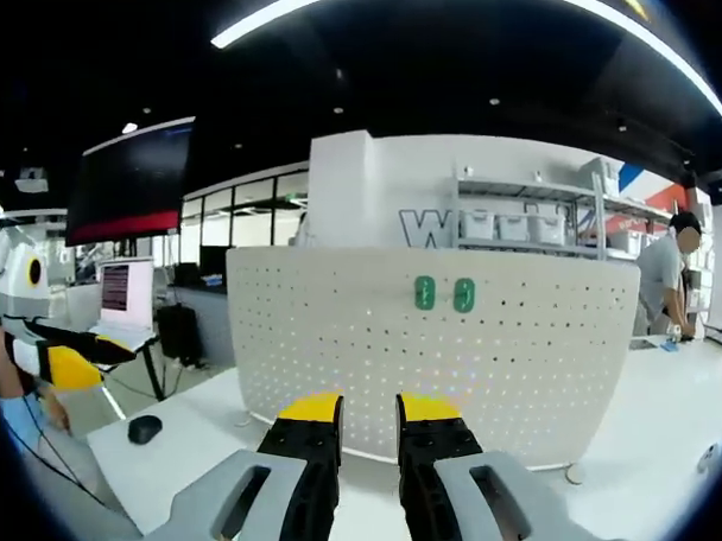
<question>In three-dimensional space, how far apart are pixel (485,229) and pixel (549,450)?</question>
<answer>77.4 inches</answer>
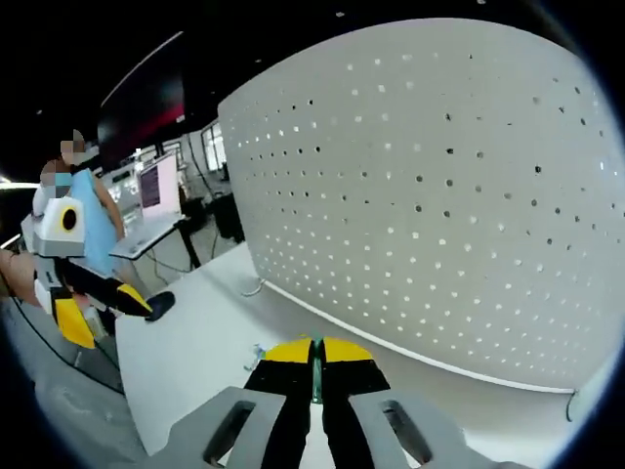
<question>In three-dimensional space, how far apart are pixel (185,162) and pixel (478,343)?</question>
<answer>212.1 inches</answer>
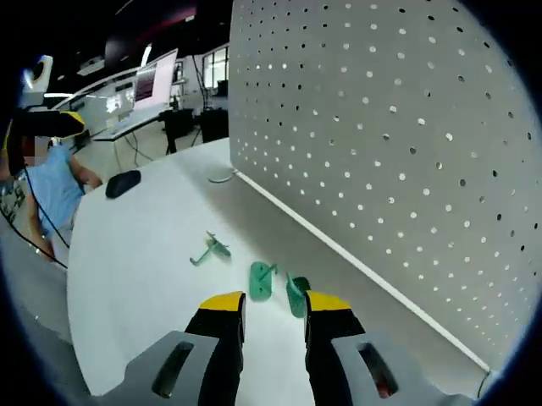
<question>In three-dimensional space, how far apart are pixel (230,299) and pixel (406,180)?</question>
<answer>6.2 inches</answer>
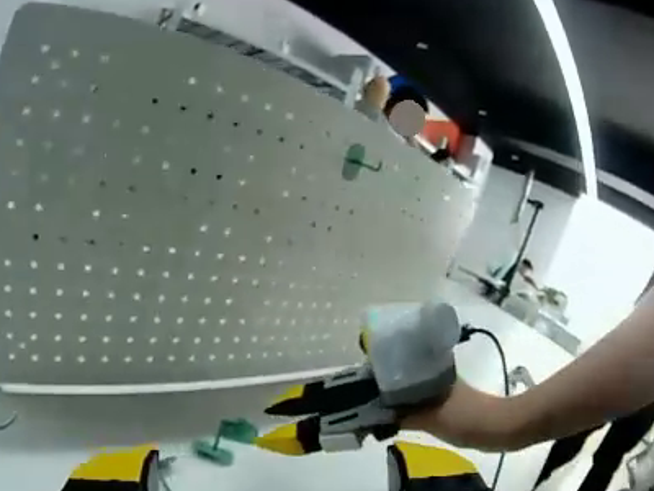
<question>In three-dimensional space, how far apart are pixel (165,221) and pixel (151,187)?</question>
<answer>1.4 inches</answer>
